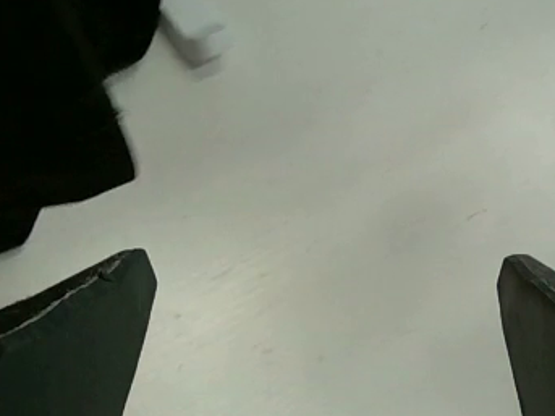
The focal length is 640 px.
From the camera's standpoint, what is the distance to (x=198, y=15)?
0.452 meters

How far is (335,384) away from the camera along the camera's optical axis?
38.7 cm

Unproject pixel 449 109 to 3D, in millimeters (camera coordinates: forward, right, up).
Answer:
(519, 144, 83)

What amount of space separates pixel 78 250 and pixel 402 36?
32.3 cm

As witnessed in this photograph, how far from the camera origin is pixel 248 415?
0.365 m

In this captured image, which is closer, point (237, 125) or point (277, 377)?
point (277, 377)

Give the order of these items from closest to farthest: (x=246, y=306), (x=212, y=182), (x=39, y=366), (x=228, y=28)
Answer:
(x=39, y=366)
(x=246, y=306)
(x=212, y=182)
(x=228, y=28)

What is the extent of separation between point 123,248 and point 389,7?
32.1cm

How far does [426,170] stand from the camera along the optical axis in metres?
0.482

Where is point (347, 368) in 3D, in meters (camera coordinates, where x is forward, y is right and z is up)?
(0.394, 0.044, -0.099)

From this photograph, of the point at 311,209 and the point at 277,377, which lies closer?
the point at 277,377

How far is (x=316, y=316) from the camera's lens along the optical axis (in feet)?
1.322

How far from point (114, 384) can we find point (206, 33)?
350 mm

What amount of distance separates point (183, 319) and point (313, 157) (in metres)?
0.150

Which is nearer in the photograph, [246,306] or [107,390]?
[107,390]

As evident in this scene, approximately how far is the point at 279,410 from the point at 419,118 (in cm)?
25.7

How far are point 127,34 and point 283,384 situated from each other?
25.6 cm

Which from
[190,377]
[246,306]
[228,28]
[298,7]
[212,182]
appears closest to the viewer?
[190,377]

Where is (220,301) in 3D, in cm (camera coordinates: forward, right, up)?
(39.0, -3.3, -5.6)

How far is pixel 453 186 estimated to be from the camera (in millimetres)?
484

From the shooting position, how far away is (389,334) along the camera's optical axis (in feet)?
1.353

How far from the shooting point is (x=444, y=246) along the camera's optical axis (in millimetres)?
456

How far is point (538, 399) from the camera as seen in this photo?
0.115 metres
